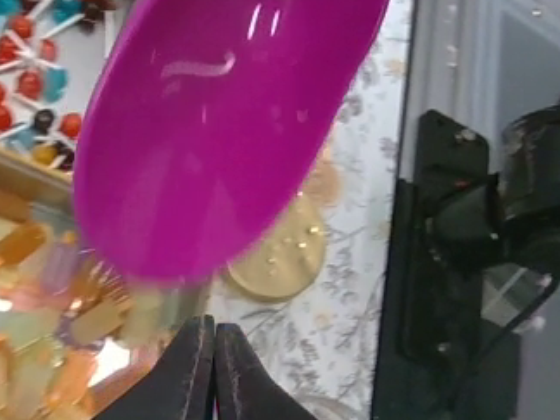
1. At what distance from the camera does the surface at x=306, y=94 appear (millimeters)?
Its depth is about 180 millimeters.
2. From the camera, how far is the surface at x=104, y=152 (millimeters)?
Around 143 millimeters.
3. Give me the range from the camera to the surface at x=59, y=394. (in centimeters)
Its depth is about 32.2 centimeters.
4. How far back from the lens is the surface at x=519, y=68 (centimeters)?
Looks like 63.4 centimeters.
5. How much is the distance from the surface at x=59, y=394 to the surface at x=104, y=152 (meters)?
I'd say 0.219 meters.
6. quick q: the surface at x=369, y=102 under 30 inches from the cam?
Yes
